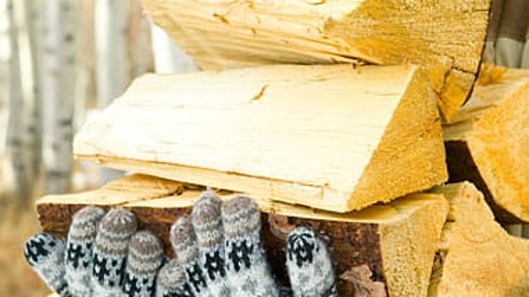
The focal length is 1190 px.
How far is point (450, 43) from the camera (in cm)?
108.8
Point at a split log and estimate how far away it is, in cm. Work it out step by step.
Location: (354, 239)
Endpoints: (43, 197), (429, 267)
Size in the image = √((429 - 43)² + (267 - 197)²) = 392 px
Actual size ≈ 34.3 cm
Distance = focal length × actual size / size in the image = 1190 × 34.3 / 392 = 104.1 cm
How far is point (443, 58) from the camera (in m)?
1.089
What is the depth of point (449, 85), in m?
1.107
